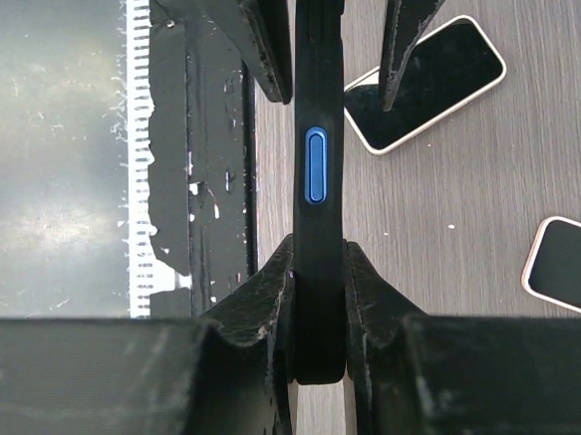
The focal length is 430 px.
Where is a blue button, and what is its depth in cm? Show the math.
Position in the image: (316, 164)
Endpoints: (315, 126), (315, 204)
Apparent size = 204 − 126 = 78 px
Actual size ≈ 1.9 cm
Depth = focal length × actual size ÷ apparent size = 430 × 1.9 ÷ 78 = 10.5 cm
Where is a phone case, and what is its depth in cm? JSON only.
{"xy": [376, 144], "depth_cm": 41.4}
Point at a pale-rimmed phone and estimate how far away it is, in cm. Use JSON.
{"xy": [425, 82], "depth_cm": 41.1}
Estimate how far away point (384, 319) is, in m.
0.079
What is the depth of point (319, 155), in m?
0.105
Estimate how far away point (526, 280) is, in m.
0.391
